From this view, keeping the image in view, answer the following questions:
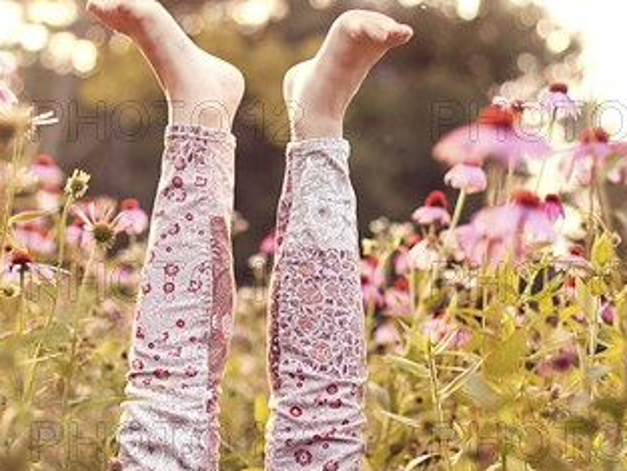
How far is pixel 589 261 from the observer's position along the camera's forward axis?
1.66 m

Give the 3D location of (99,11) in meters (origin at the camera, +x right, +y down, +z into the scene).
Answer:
(-0.30, -0.32, 1.66)

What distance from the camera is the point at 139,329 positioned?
159 cm

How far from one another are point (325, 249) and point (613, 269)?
15.3 inches

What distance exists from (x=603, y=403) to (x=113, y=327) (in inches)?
71.5

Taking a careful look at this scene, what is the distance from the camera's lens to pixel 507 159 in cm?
142

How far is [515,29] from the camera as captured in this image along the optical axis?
44.0 feet

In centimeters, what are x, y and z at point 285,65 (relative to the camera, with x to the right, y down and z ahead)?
(-23, -141, 987)

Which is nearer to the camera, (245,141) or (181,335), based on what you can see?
(181,335)

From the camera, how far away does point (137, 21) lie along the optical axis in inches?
65.0

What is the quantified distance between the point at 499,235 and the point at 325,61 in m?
0.42

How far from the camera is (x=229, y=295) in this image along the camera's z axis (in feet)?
5.50

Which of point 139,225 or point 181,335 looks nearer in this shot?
point 181,335

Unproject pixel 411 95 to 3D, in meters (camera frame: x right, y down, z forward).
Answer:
(0.97, -1.38, 11.87)

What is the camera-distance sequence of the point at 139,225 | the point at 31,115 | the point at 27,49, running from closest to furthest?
the point at 31,115 < the point at 139,225 < the point at 27,49

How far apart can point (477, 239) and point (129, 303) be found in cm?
130

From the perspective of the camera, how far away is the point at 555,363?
5.59ft

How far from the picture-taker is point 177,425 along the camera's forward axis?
1.55m

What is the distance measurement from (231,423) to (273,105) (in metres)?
7.86

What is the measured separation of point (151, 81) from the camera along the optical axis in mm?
9637

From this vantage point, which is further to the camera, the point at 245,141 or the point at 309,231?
the point at 245,141

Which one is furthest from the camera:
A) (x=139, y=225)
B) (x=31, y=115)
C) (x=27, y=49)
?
(x=27, y=49)

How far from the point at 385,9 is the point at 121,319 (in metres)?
9.42
